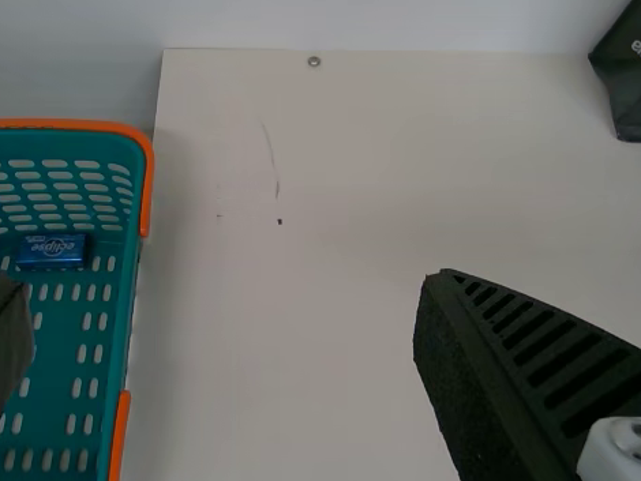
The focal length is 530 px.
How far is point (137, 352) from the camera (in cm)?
44.1
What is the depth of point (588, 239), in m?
0.503
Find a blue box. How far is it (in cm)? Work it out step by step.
Location: (40, 252)
Edge pixels: (19, 250), (85, 250)
Span in pixels = 85 − 19 = 66 px
True span ≈ 7.8 cm
Distance from the camera = focal length × true span / span in pixels = 530 × 7.8 / 66 = 62.6 cm
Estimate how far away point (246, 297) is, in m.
0.466
